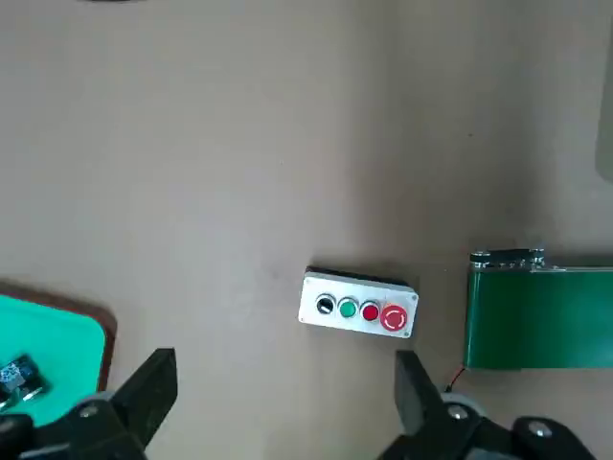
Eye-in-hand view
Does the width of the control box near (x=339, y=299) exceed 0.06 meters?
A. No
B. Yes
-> B. Yes
